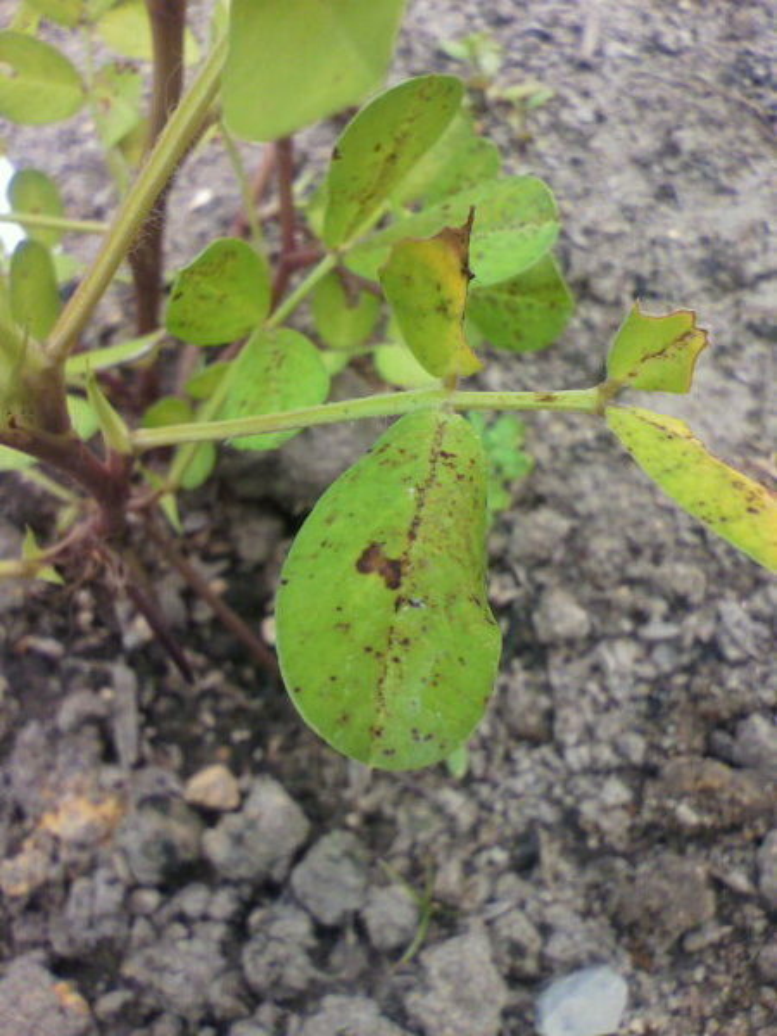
Input: Judge whether the spot at pixel <315, 760> lies more than 0.6 m away from the camera.
Output: no
Input: Does the camera see the green leaf located at <394, 598> at a greater distance than the small stone located at <258, 836>?
Output: no
Input: The green leaf located at <394, 598> is how far from the spot at pixel <315, 760>?
Output: 0.110 m
Input: Please report the distance between the lens and the plant stem located at <372, 410>.
Output: 0.193 m
Input: Camera distance of the spot at pixel <227, 795>?
Output: 0.277 m
